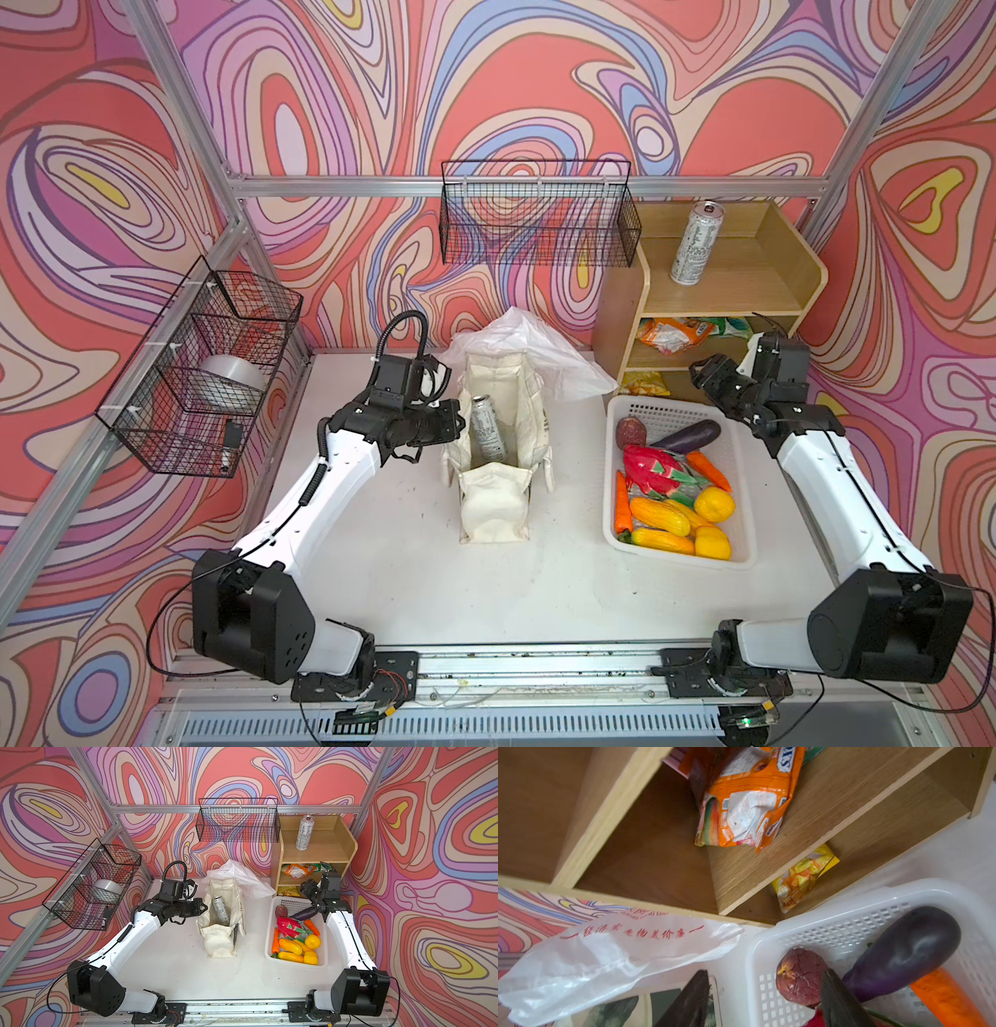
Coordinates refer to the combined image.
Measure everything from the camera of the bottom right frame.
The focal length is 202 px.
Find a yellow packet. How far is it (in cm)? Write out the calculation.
Position in the image: (805, 872)
Edge pixels: (778, 898), (833, 853)
Size in the image = √((833 - 778)² + (898 - 853)²) = 71 px
Real size ≈ 11.9 cm
Distance = focal length · real size / size in the image = 202 · 11.9 / 71 = 33.9 cm
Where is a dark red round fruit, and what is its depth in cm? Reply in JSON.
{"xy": [799, 975], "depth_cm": 25.6}
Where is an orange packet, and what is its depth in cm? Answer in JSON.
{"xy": [752, 790], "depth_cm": 20.6}
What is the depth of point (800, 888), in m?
0.341
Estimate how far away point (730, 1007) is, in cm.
40.5
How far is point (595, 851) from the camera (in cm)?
12.7
